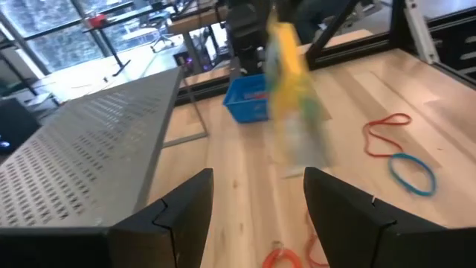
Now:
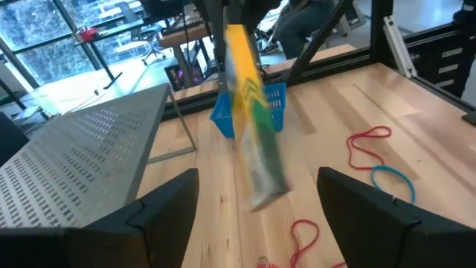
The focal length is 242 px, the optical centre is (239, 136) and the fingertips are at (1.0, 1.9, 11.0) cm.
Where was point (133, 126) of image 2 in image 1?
[147, 109]
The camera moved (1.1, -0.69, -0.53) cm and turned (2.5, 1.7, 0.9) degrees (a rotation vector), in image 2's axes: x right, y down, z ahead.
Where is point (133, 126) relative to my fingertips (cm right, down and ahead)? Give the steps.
Same point in image 1: (147, 109)
Lens distortion: small
Corrected for the turn = (147, 109) rotated by (-2.5, -1.7, -0.9) degrees = (139, 121)
Disparity in x = 139 − 133 = 6 px, too small to triangulate
Depth ≈ 32.6 cm
Right of the camera = (x − centre x) × depth ÷ focal length = (133 − 239) × 32.6 ÷ 242 = -14.3 cm
Down from the camera = (y − centre y) × depth ÷ focal length = (126 − 136) × 32.6 ÷ 242 = -1.3 cm
From the fingertips = (right, down, depth) − fingertips = (-14.3, -1.3, 32.6) − (1.0, 1.9, 11.0) = (-15.3, -3.2, 21.6) cm
If I closed now, would that point be between the fingertips? no
